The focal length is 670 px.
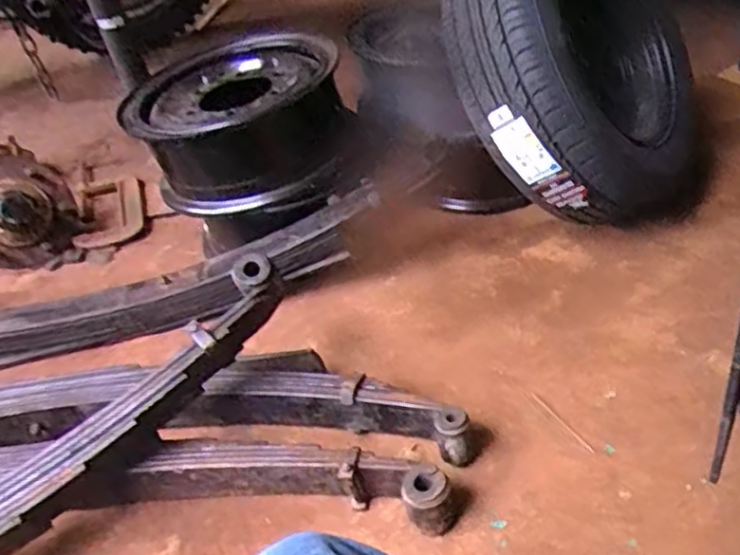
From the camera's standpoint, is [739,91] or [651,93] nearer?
[651,93]

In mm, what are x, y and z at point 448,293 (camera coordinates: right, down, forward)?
(151, 30, 1255)

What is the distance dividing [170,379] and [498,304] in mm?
563

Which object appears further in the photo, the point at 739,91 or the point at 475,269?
the point at 739,91

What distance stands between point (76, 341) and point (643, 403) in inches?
39.70

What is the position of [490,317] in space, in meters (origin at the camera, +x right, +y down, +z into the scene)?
(0.221, 0.072, 1.188)

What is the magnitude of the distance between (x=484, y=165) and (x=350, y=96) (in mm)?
308

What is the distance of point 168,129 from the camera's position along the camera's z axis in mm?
1302

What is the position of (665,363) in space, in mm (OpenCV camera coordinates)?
(500, 147, 1058)

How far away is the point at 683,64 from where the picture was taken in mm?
1371

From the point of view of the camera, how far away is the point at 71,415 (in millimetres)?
1120

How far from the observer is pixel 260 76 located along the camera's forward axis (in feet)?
4.690

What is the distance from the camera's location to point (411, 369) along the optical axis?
1.161m

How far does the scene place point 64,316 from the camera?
1.289 metres

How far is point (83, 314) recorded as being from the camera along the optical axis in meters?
1.289

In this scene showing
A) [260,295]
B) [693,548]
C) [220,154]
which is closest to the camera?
[693,548]

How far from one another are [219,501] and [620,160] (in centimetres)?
81.9

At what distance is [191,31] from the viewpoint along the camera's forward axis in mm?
2702

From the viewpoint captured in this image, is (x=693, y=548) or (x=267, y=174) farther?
(x=267, y=174)

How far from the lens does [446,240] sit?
53.70 inches

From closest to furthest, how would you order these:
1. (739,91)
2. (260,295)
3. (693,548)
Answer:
(693,548), (260,295), (739,91)

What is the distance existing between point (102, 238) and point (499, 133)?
37.36 inches

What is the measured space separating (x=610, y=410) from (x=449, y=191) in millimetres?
567
